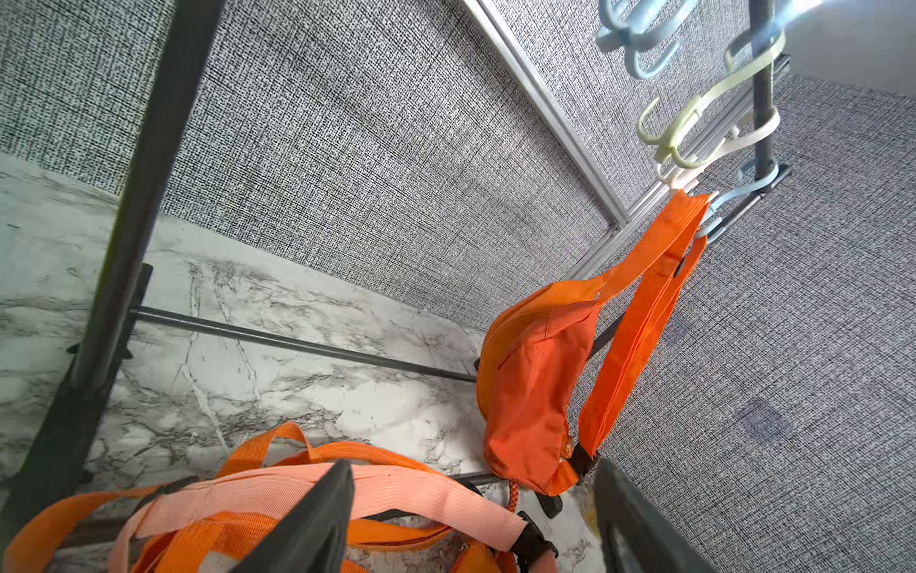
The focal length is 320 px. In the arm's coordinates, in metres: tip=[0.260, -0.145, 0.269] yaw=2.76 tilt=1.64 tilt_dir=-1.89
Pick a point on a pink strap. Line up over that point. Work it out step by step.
Pink strap: at (396, 491)
Spot straight below the gripper: below the picture
Error right in the picture ~ 0.076 m
Error up in the picture ~ 0.154 m
Picture right, in the arm's axes = (cos(yaw), sin(yaw)) = (cos(2.76), sin(2.76)) = (-0.928, 0.372)
Picture up, in the arm's axes = (-sin(yaw), cos(yaw)) = (-0.372, -0.928)
Move = error right * picture right + error up * picture up = 0.076 * (-0.928, 0.372) + 0.154 * (-0.372, -0.928) = (-0.128, -0.115) m
Target = tip + move = (0.260, -0.145) + (-0.128, -0.115) = (0.132, -0.260) m
Distance to move = sqrt((-0.128)**2 + (-0.115)**2) = 0.172 m
Lined up before the move (within 0.02 m)? 0.172 >= 0.02, so no
